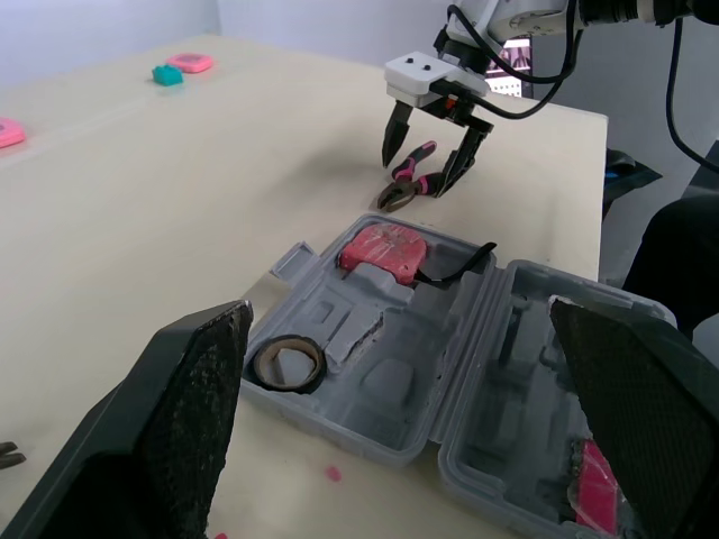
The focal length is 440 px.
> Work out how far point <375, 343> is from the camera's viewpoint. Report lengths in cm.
29.0
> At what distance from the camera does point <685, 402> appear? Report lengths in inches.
2.4
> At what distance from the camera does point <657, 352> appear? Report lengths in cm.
6.8
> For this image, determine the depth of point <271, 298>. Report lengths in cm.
31.8
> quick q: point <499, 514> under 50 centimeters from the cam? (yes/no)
yes
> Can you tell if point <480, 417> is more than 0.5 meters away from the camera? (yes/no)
no
